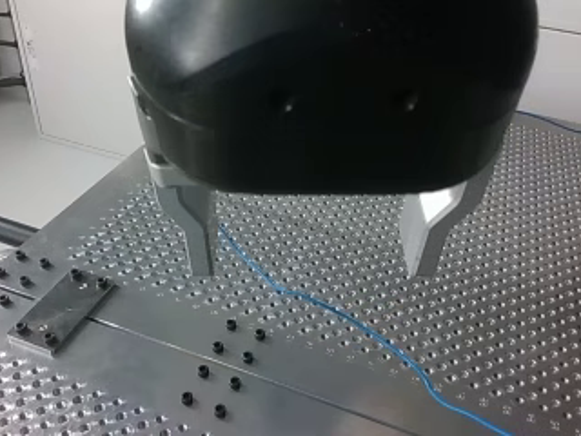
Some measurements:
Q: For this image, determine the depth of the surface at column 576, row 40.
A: 51.4 in.
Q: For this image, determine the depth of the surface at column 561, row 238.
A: 27.5 in.
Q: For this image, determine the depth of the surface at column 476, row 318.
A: 22.5 in.
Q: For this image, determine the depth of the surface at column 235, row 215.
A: 26.5 in.
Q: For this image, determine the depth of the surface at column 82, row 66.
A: 71.6 in.
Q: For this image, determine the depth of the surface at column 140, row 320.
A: 20.6 in.
